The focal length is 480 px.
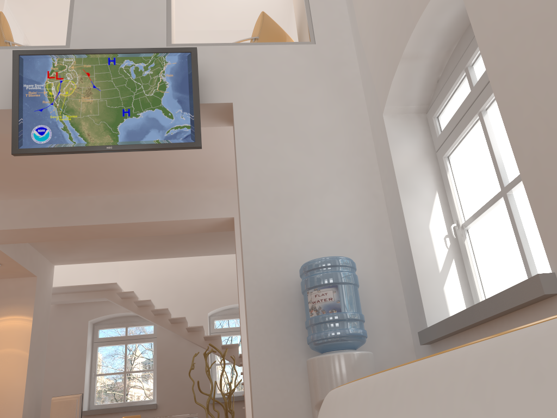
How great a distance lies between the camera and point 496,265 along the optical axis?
325 cm

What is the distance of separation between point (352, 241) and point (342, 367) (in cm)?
106

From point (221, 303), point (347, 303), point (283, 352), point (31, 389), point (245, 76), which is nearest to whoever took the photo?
point (347, 303)

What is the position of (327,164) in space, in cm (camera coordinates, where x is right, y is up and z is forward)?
(39, 35, 381)

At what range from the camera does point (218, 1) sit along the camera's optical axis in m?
4.43

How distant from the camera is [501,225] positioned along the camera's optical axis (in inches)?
133

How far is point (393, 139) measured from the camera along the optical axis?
3.59 meters

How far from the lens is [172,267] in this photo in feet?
32.5

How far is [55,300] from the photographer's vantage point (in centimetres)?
881

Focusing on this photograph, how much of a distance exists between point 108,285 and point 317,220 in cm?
616

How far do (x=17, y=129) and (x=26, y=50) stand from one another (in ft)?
2.05

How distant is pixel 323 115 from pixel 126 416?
271 inches

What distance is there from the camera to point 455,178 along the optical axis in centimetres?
336

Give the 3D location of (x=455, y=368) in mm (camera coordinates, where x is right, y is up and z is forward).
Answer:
(216, -195, 590)

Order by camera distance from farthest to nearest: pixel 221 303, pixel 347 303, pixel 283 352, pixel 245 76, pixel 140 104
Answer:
1. pixel 221 303
2. pixel 245 76
3. pixel 140 104
4. pixel 283 352
5. pixel 347 303

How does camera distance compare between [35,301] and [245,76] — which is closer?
[245,76]

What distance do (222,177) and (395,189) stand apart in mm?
2994

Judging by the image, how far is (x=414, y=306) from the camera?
324 cm

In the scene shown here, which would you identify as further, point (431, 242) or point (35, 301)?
point (35, 301)

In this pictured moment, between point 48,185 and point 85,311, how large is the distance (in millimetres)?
4382

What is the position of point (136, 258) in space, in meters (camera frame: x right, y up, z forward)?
(-2.52, -0.87, 8.56)

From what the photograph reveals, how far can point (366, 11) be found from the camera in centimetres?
393

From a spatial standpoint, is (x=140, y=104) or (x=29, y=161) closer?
(x=140, y=104)
